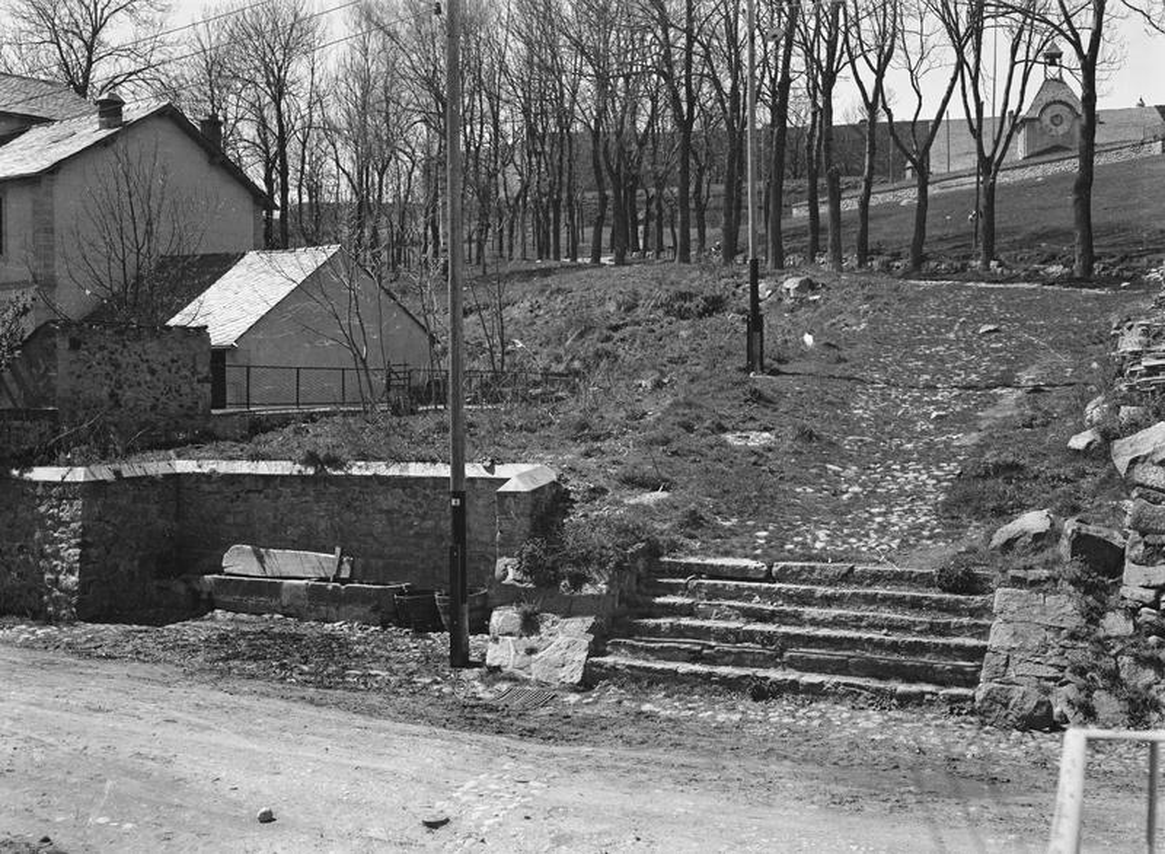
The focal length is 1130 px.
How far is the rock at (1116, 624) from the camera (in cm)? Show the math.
Edges: (1099, 624), (1134, 624)
Actual size ~ 32.8 cm
Size in the image = 1134 - 1099 = 35 px
Depth = focal length * actual size / size in the image = 1130 * 32.8 / 35 = 1059.0 cm
